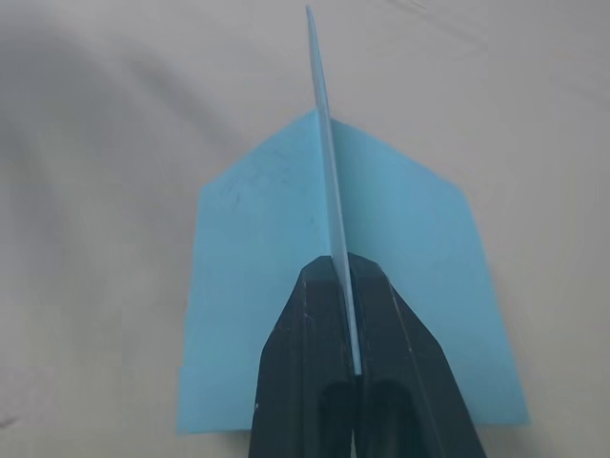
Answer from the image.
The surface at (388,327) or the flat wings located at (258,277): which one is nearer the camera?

That's the surface at (388,327).

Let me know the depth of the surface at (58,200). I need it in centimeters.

Estimated at 15.5 centimeters.

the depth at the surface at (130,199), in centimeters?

15.4 centimeters.

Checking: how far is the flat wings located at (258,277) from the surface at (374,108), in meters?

About 0.117 meters.

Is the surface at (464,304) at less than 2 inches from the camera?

nope

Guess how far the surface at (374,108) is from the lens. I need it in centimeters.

Close to 18.9 centimeters.

